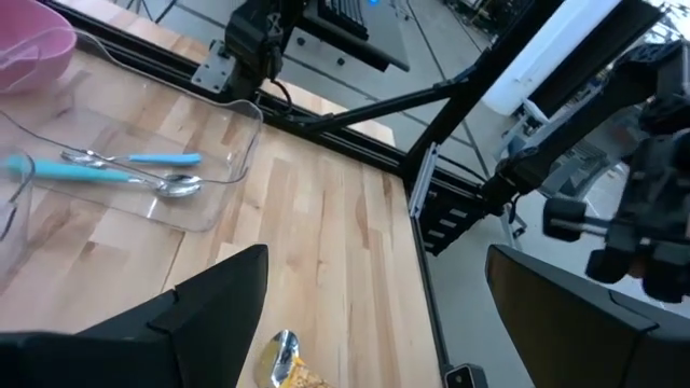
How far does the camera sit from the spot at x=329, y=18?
984 mm

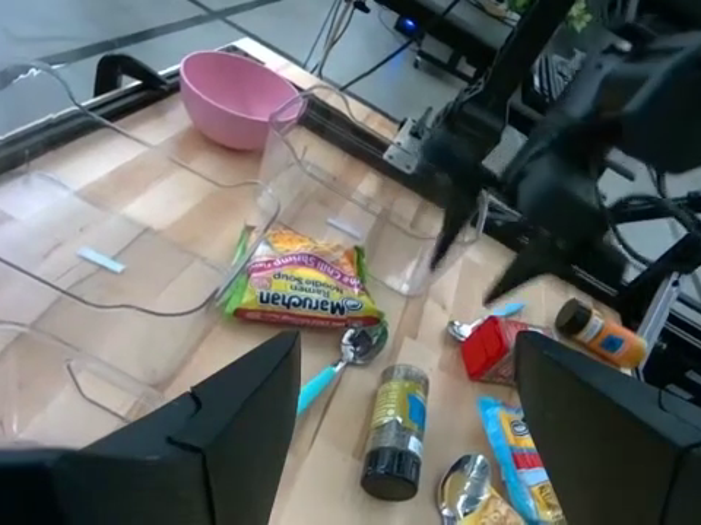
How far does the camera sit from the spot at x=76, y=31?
2161 mm

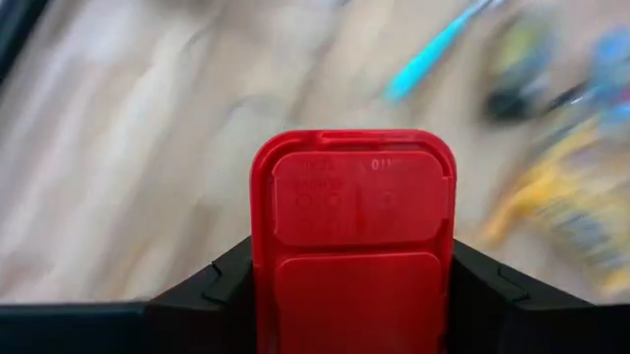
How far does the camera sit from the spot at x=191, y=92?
292 mm

